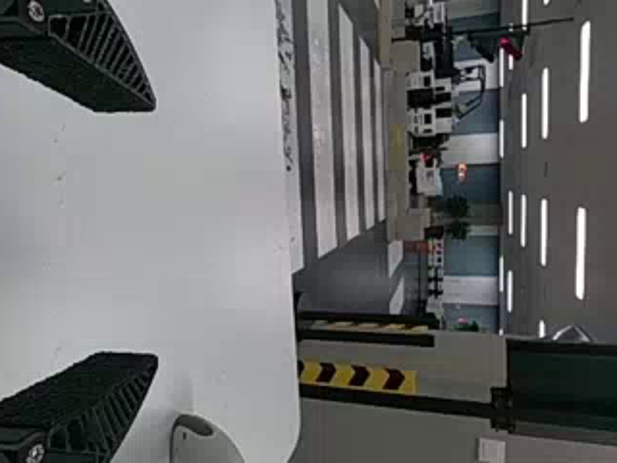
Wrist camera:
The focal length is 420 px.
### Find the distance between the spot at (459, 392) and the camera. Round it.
Roughly 2.2 meters from the viewpoint.

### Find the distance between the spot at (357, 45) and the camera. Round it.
Roughly 4.6 meters from the viewpoint.

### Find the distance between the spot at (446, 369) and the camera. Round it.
Roughly 2.3 meters from the viewpoint.

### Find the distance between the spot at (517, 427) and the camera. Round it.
Roughly 1.4 meters from the viewpoint.

